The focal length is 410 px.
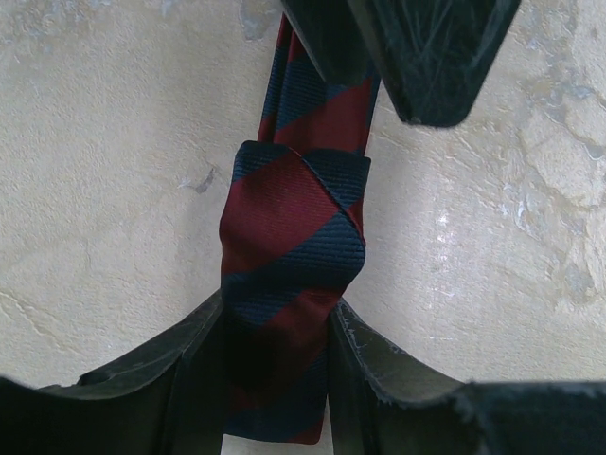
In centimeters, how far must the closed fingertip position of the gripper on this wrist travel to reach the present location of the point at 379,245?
4.4

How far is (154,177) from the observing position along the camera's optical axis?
0.527 feet

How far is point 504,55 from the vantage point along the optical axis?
170 mm

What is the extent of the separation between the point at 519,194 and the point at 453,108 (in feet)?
0.334

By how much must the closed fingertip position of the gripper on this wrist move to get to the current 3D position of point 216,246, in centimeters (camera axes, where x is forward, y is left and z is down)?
(1.1, 2.5, -1.7)

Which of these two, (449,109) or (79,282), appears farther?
(79,282)

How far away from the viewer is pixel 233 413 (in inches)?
5.02

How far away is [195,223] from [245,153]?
6.4cm

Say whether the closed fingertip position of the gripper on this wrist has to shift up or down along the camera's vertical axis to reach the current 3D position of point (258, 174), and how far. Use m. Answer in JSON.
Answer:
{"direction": "up", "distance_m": 0.038}

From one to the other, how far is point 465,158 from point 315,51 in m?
0.081

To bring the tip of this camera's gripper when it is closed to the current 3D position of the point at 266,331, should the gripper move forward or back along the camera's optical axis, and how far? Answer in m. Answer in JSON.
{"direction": "back", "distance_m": 0.033}

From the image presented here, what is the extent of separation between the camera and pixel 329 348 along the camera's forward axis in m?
0.120

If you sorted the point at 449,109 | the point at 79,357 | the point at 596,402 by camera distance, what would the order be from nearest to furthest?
the point at 596,402 → the point at 449,109 → the point at 79,357

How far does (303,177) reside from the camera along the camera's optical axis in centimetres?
10.2

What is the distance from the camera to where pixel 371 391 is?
6.4 centimetres

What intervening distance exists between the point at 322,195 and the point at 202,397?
2.18 inches

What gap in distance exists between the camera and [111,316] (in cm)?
15.5

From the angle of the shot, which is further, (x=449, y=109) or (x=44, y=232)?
(x=44, y=232)

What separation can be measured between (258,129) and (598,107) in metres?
0.142

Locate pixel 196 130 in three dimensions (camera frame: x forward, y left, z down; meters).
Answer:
(0.163, 0.043, -0.039)

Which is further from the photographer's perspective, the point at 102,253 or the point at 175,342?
the point at 102,253

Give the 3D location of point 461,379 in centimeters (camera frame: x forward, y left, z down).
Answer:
(15.6, -6.1, 5.8)

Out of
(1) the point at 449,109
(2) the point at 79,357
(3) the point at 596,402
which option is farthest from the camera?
(2) the point at 79,357

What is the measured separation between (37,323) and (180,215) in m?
0.067

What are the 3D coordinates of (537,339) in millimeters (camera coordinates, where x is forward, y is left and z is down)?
(159, -91, 44)

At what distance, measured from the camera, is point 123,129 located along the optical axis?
0.532ft

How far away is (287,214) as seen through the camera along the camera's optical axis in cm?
10.1
